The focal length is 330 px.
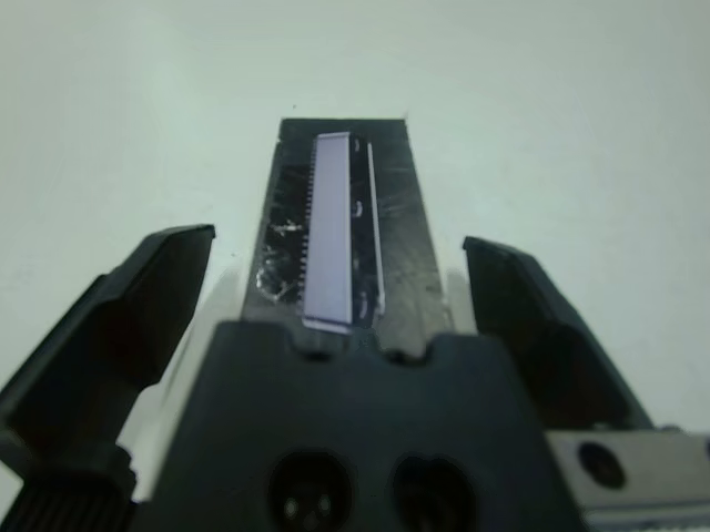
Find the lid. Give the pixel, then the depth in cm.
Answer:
[338,243], 9.7 cm

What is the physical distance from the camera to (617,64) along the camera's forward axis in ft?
0.752

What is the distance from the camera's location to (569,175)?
157 millimetres

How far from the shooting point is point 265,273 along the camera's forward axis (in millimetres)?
92

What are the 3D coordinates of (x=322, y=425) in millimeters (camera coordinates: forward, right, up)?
(44, -2, -21)

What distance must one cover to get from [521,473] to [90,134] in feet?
0.794

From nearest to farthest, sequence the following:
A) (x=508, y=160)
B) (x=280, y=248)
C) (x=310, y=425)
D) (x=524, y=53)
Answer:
(x=310, y=425) < (x=280, y=248) < (x=508, y=160) < (x=524, y=53)

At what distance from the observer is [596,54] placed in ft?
0.786

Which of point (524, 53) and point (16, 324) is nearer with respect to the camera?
point (16, 324)

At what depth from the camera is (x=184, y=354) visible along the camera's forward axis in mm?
104

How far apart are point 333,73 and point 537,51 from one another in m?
0.156

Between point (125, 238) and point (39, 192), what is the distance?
0.064 metres

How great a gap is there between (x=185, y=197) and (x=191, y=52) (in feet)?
0.561

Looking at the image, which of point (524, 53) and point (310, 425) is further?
point (524, 53)

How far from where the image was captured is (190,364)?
0.103m

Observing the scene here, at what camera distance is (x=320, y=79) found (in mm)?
219

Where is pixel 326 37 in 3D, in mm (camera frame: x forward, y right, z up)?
(263, -10, 187)

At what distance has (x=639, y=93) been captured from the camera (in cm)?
20.4
